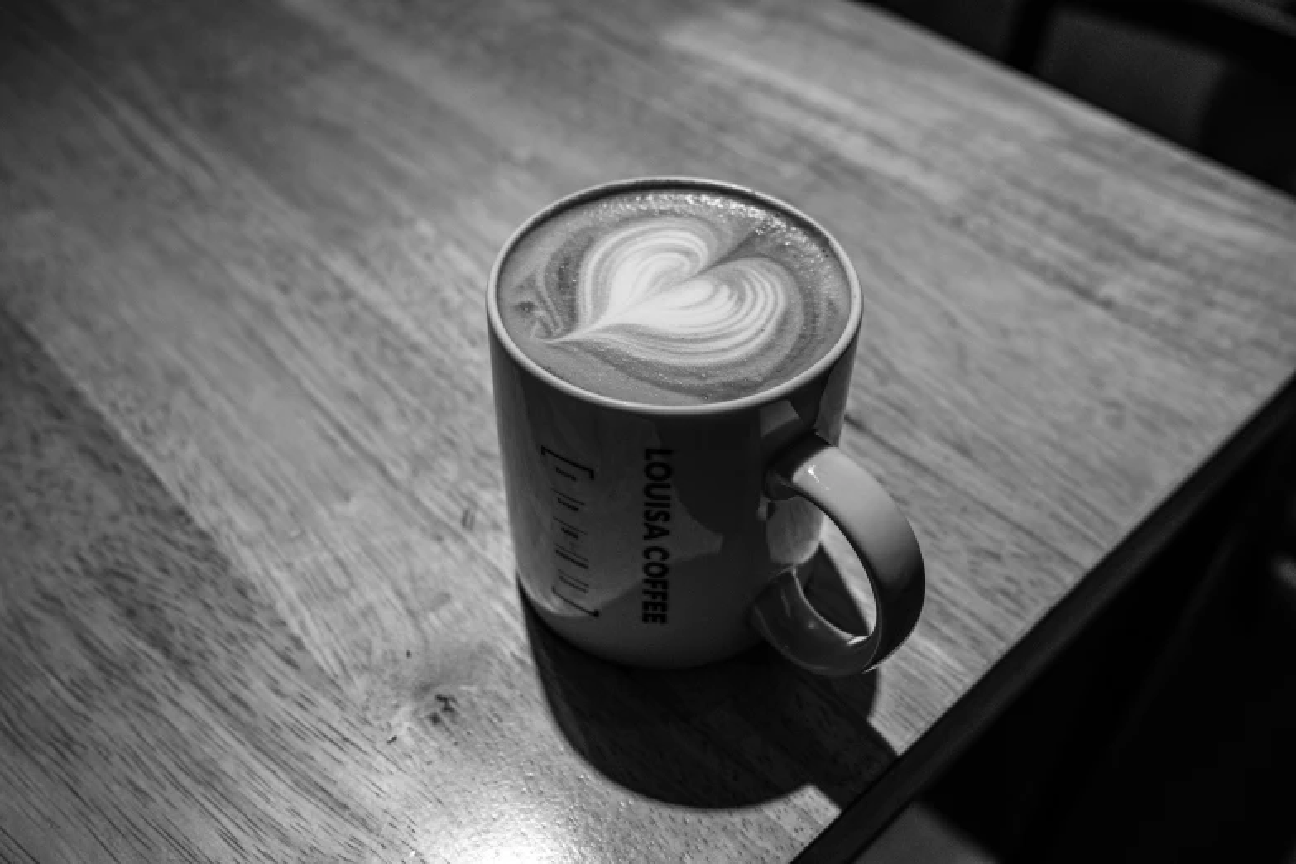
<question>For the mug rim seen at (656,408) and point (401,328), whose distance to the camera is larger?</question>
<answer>point (401,328)</answer>
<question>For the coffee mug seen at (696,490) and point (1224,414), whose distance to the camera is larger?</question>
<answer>point (1224,414)</answer>
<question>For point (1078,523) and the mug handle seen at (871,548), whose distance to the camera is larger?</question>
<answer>point (1078,523)</answer>
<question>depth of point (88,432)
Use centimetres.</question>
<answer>48.3 cm</answer>
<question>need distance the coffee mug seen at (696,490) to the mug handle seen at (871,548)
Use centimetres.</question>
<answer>4.4 cm</answer>
